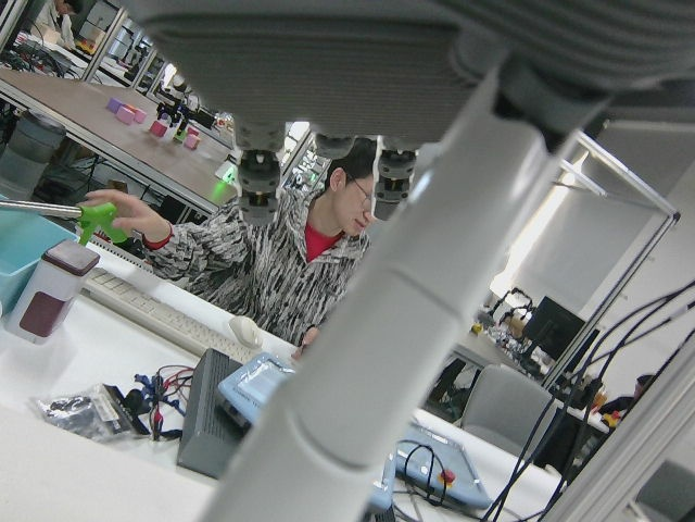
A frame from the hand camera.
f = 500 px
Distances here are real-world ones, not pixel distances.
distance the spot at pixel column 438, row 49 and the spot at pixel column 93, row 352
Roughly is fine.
76cm
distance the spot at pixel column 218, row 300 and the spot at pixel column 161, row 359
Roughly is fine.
36cm
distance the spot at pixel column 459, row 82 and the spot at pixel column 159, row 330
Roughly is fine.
85cm
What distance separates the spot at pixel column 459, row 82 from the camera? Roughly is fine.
8cm
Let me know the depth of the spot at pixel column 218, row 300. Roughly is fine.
114cm
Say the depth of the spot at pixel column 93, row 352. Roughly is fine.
72cm
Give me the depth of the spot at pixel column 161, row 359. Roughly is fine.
79cm
